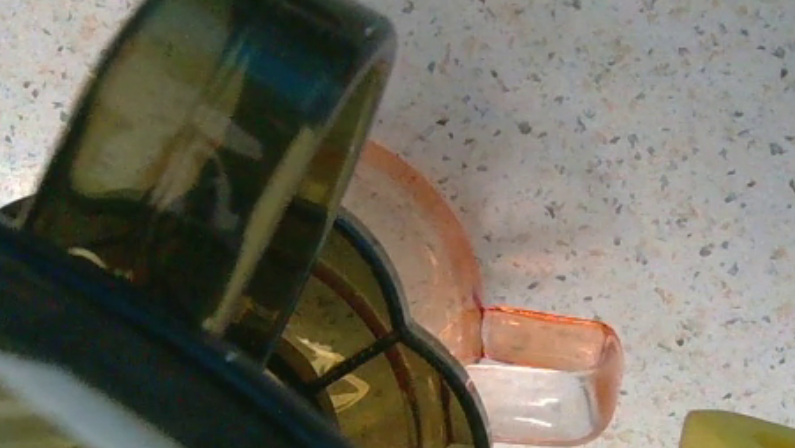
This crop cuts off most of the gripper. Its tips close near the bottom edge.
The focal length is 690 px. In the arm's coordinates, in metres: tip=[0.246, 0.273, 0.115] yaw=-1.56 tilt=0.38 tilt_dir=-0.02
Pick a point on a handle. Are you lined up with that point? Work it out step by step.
Handle: at (547, 376)
Going straight down, the gripper lands at: (450, 410)
Offset right in the picture ≈ 0.018 m
Offset up in the picture ≈ -0.003 m
Picture right, in the arm's axes = (cos(yaw), sin(yaw)) = (cos(-1.56), sin(-1.56)) = (0.011, -1.000)
Picture up, in the arm's axes = (-sin(yaw), cos(yaw)) = (1.000, 0.011)
Move = offset right × picture right + offset up × picture up = 0.018 × (0.011, -1.000) + (-0.003) × (1.000, 0.011) = (-0.003, -0.018) m
Target = tip + move = (0.246, 0.273) + (-0.003, -0.018) = (0.243, 0.255) m
Distance to move = √((-0.003)² + (-0.018)²) = 0.018 m
Lined up (within 0.02 m)? 0.018 < 0.02, so yes
